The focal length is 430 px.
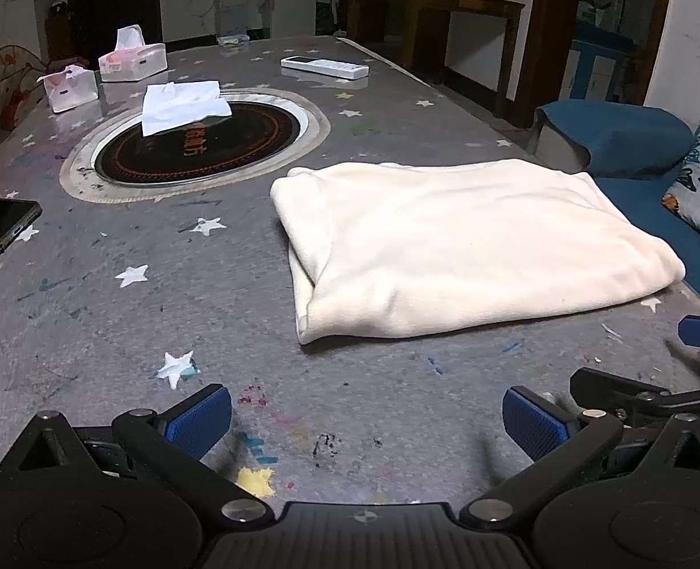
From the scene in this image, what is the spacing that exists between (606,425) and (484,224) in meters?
0.209

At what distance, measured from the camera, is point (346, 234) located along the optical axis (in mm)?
255

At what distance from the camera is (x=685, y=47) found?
1.129 meters

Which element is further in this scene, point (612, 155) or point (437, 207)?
point (612, 155)

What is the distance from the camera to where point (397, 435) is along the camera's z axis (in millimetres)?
182

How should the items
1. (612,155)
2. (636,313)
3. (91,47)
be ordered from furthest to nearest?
1. (91,47)
2. (612,155)
3. (636,313)

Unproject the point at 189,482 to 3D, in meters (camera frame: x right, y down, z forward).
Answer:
(-0.030, 0.037, 0.069)

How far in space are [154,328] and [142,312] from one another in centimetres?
1.6

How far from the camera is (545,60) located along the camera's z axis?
6.748ft

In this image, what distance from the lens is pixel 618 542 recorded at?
4.3cm

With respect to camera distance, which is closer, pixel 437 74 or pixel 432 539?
pixel 432 539

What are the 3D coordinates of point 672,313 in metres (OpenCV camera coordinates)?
(0.237, 0.021, 0.246)

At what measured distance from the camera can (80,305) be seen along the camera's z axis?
0.767 ft

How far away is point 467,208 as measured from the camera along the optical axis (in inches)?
11.31

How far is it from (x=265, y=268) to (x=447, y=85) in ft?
10.280

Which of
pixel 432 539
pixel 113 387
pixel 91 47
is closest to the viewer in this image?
pixel 432 539

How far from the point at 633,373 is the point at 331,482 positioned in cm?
18.4

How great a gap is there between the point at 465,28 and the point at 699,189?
2143mm

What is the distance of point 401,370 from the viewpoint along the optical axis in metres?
0.210

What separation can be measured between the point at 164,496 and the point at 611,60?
11.741 feet

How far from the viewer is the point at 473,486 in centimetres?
16.3

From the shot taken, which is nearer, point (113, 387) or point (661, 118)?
point (113, 387)

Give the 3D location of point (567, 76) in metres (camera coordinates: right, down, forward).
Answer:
(1.491, -1.450, 2.394)
